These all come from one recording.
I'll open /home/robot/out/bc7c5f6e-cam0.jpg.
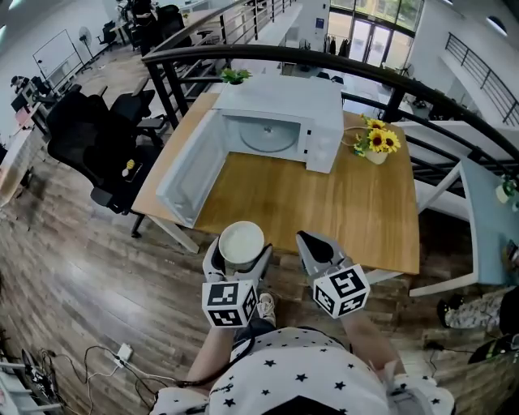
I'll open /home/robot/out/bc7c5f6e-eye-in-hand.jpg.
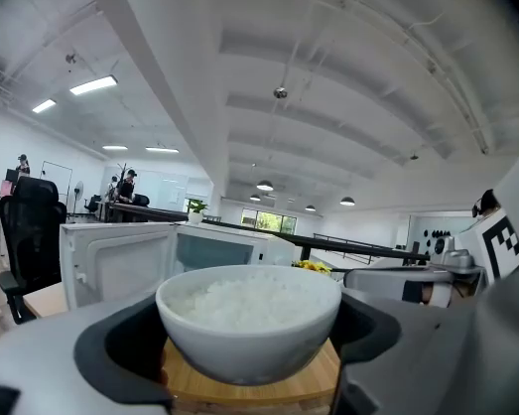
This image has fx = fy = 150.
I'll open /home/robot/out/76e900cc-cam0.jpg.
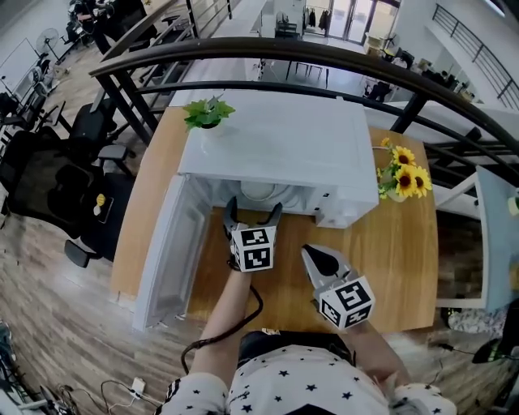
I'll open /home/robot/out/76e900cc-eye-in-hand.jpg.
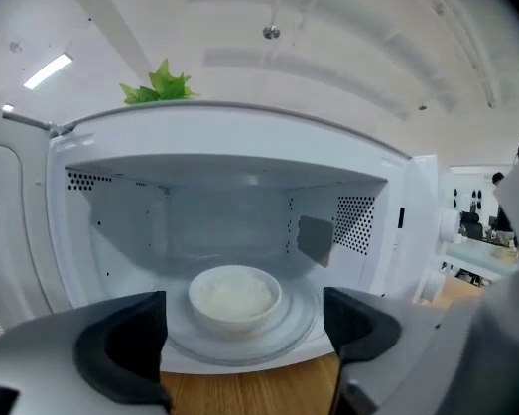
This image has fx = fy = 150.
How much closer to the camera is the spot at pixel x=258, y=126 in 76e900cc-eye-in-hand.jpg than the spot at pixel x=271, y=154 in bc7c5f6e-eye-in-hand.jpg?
4.7 meters
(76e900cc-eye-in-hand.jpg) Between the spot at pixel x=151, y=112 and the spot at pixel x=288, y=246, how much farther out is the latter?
0.3 meters
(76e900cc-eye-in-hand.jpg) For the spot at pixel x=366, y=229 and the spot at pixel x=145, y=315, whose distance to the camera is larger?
the spot at pixel x=366, y=229
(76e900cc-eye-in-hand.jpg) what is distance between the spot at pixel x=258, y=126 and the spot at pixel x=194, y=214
0.3 meters
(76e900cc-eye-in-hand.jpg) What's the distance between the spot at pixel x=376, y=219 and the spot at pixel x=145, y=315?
0.2 meters
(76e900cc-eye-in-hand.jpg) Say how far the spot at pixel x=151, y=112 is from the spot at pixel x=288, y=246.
0.3 meters
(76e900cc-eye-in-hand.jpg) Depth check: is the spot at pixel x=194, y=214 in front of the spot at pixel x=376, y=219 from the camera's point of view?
no
